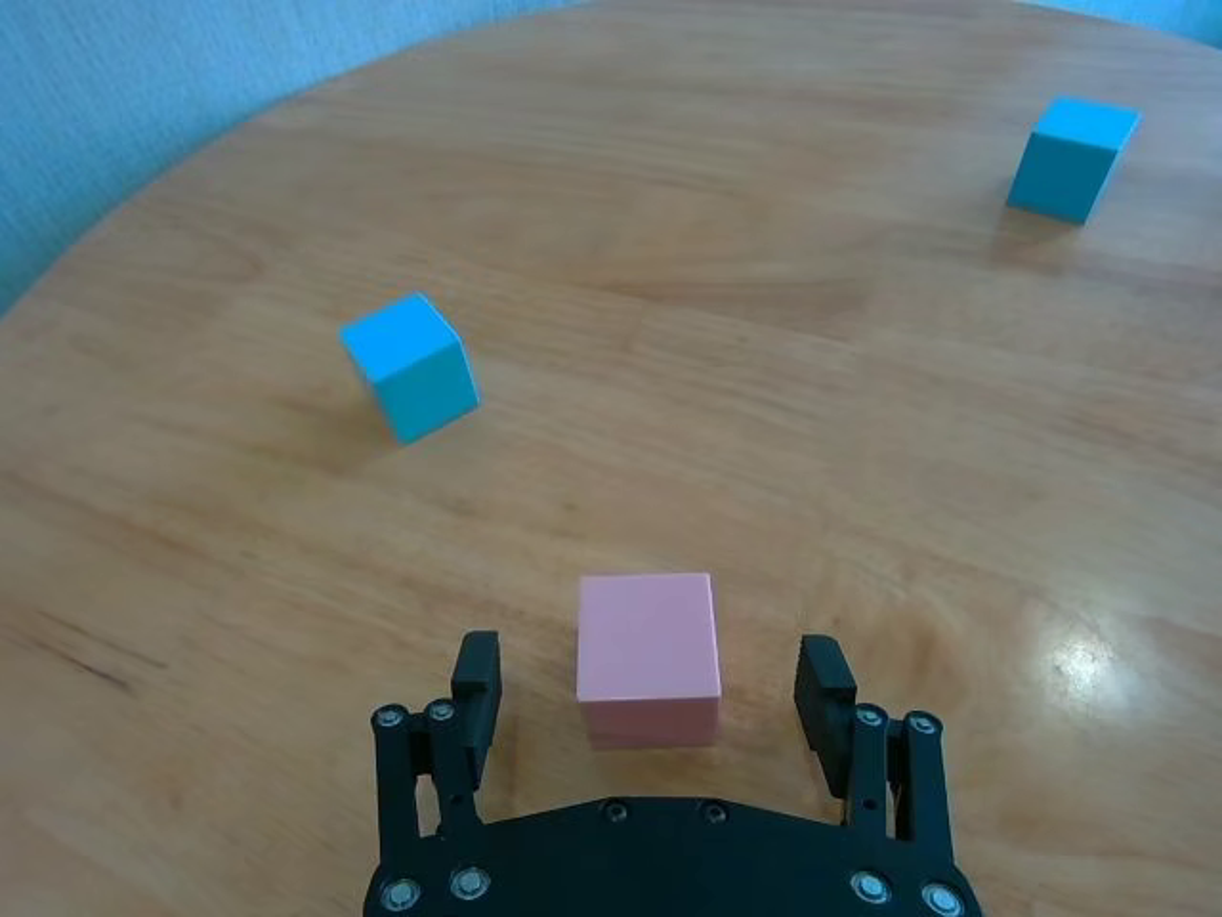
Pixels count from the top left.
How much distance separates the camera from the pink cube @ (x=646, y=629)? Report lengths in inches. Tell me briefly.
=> The depth is 6.3 inches.
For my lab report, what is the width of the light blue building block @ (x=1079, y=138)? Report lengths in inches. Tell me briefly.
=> Best guess: 1.2 inches.
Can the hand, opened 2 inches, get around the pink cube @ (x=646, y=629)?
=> Yes
